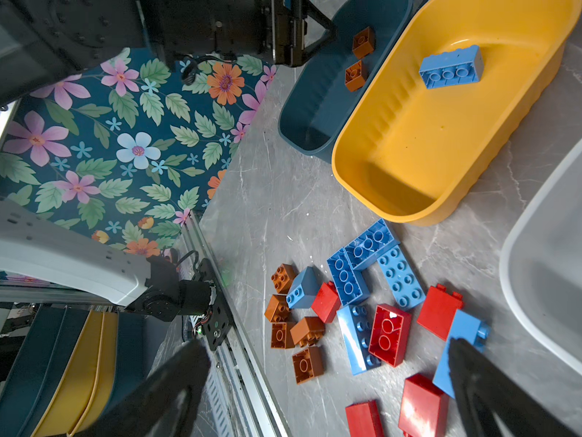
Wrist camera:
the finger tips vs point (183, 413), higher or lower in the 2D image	higher
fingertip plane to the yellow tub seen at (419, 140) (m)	0.256
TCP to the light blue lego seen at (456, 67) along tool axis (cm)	26.0
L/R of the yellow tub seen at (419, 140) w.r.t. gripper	right
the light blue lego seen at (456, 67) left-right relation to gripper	right
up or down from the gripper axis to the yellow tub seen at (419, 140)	up
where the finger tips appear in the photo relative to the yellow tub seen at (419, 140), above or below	below
